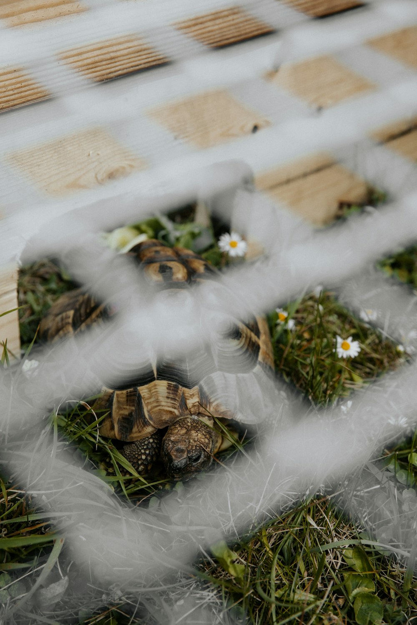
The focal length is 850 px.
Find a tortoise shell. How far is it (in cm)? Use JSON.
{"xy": [167, 374], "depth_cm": 59.7}
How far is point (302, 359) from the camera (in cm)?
69.4
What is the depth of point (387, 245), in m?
0.809
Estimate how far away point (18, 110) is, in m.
0.543
